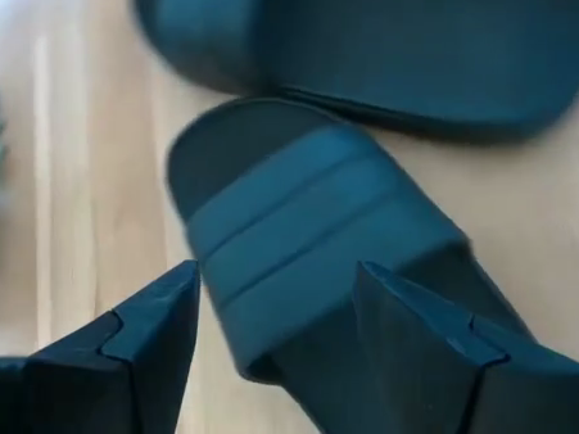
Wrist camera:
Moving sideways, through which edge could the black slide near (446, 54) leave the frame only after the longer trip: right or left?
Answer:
Left.
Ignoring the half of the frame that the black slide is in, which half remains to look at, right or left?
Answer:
Left.
